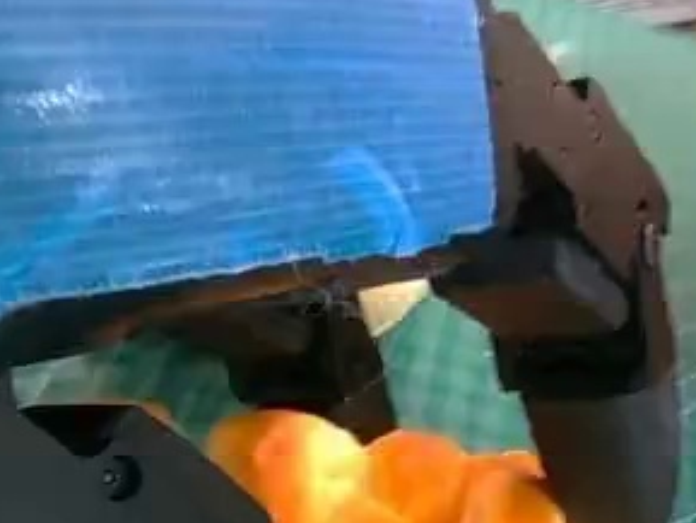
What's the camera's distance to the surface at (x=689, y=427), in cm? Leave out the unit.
23.1
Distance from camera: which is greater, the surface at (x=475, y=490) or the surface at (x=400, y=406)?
surface at (x=400, y=406)
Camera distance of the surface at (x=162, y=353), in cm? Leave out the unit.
21.9
